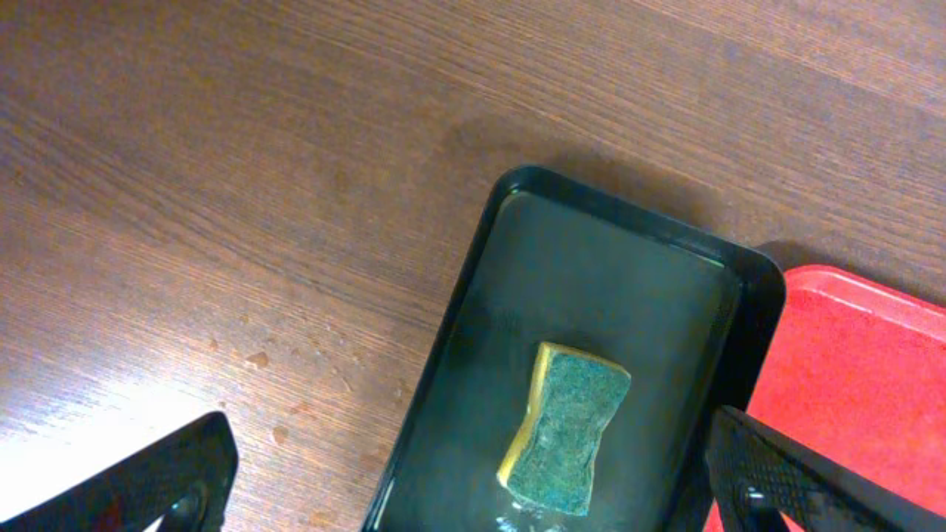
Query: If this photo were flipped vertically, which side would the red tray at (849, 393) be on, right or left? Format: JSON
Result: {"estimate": "right"}
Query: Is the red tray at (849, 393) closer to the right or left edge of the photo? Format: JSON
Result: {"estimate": "right"}
